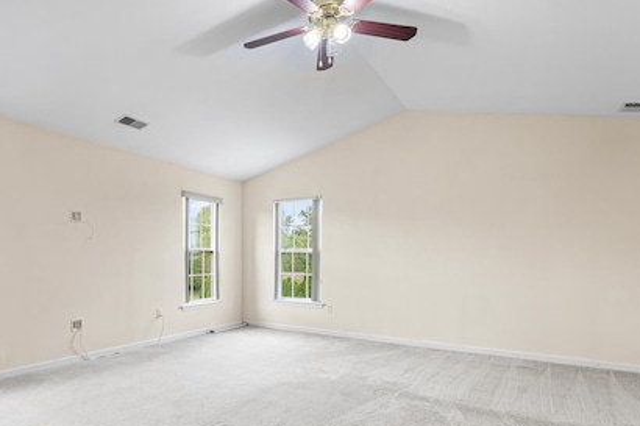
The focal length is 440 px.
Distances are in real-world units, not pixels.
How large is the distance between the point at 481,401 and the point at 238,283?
14.2ft

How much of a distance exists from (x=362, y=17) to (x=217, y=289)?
445 centimetres

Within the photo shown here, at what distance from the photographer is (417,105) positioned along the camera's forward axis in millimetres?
5942

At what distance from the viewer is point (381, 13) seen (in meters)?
3.70

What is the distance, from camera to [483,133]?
5.89 meters

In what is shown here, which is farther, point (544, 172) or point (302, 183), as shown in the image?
point (302, 183)

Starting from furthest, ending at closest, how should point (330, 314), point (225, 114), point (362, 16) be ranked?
1. point (330, 314)
2. point (225, 114)
3. point (362, 16)

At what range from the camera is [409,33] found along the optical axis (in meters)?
3.15

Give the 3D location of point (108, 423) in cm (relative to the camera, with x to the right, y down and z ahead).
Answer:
(-150, 150, 284)

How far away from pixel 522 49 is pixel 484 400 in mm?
2892

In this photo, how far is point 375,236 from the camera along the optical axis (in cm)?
637

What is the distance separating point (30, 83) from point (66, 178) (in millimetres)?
1205

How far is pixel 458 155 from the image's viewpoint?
6.00m

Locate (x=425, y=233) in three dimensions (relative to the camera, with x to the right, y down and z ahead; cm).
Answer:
(132, 29, 608)

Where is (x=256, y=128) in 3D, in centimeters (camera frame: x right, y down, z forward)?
(-82, -103, 559)

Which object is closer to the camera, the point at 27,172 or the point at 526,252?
the point at 27,172

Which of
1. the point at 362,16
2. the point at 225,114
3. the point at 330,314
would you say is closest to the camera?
the point at 362,16

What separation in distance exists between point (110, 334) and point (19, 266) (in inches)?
54.3

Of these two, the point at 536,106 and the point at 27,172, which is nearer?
the point at 27,172

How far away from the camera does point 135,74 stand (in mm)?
3831

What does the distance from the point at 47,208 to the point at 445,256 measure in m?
4.74

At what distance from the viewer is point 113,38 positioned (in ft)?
10.8

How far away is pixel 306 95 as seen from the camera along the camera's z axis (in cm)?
511
